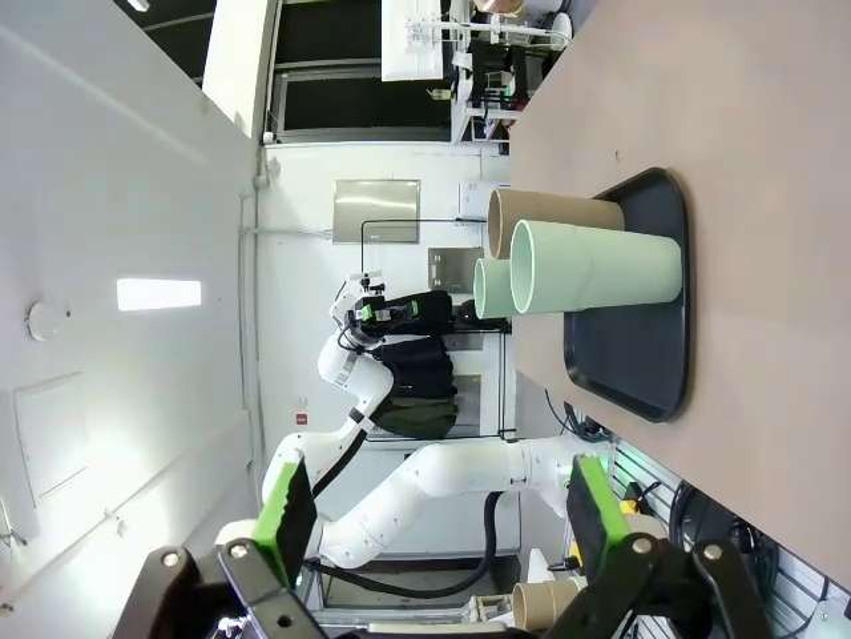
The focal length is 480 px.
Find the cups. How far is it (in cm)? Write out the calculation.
Location: (599, 273)
Edges: (593, 228), (597, 307)
Size in the image = √((597 - 593)² + (307 - 228)²) = 79 px
True size ≈ 7.2 cm
Distance from the camera = focal length × true size / size in the image = 480 × 7.2 / 79 = 43.7 cm
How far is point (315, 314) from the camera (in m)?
4.560
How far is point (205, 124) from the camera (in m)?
3.270
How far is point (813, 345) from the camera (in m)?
0.251
